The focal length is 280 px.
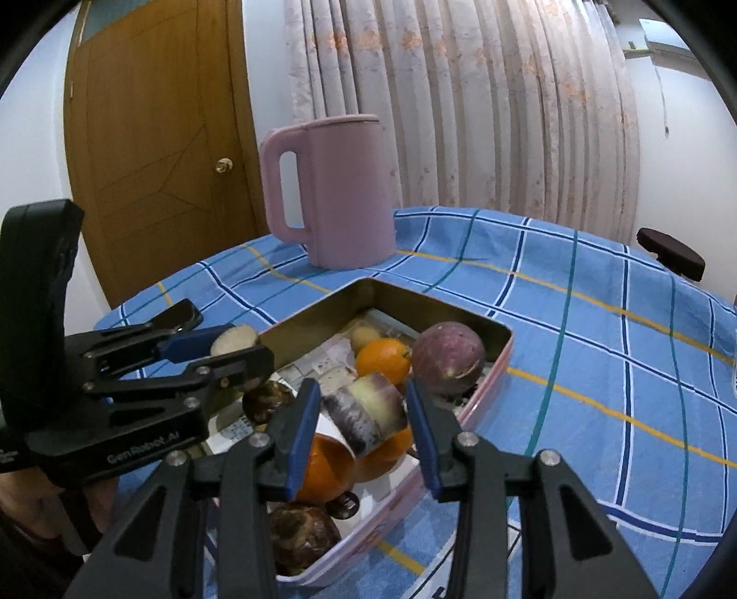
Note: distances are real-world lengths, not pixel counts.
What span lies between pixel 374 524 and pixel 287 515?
1.83 inches

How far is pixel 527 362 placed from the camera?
0.202m

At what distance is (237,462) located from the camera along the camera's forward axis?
0.212ft

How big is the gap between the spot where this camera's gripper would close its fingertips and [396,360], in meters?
0.063

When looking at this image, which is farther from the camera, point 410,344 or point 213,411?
point 410,344

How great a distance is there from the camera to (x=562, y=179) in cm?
111.0

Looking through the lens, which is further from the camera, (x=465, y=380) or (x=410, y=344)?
(x=410, y=344)

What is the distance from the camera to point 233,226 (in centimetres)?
96.8

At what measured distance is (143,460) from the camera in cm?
6.8

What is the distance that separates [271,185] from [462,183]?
3.399 feet

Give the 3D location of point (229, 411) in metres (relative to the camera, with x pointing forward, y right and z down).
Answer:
(0.194, -0.102, 0.074)

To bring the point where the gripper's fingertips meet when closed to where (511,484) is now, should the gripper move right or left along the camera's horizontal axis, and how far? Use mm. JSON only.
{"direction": "right", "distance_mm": 42}

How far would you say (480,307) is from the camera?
0.278 metres

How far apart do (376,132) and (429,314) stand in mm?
260

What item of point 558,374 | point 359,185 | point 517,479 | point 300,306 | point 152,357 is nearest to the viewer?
point 517,479

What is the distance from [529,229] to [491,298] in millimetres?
134

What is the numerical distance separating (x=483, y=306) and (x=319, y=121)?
0.971 ft

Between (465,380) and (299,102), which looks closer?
(465,380)

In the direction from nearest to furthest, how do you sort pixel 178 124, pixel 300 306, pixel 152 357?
pixel 152 357
pixel 300 306
pixel 178 124

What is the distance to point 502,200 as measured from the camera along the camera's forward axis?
3.696ft

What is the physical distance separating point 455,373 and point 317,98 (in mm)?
950

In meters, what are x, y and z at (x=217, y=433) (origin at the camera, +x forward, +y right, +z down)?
(0.176, -0.105, 0.087)

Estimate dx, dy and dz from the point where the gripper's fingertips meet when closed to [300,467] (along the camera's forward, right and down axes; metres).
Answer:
(-0.053, -0.019, 0.010)

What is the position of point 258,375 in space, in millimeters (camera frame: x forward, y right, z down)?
(156, -60, 35)

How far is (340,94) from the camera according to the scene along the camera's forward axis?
2.369 feet

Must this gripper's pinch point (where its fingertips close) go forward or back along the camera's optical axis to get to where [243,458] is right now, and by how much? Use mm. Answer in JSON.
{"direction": "back", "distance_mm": 63}

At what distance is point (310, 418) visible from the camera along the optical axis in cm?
9.4
